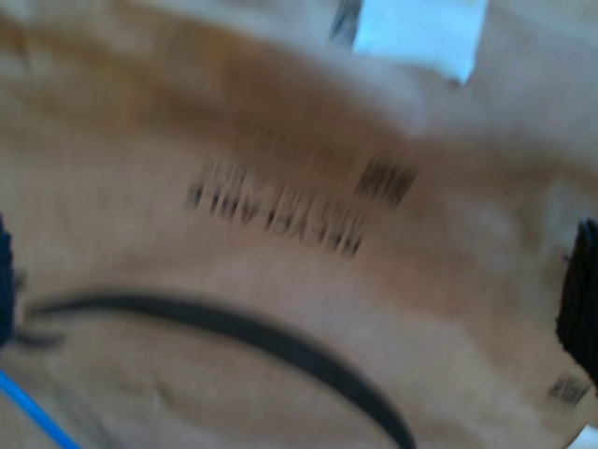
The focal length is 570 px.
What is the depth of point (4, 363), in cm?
34.5
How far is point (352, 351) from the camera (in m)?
0.341
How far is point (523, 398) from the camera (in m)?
0.352
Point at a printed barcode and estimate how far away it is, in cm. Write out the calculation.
Location: (385, 181)
Endpoints: (364, 172), (406, 192)
Size in pixels = √((406 - 364)² + (192 - 172)²) = 47 px
Actual size ≈ 2.6 cm
Depth = focal length × actual size / size in pixels = 570 × 2.6 / 47 = 31.5 cm
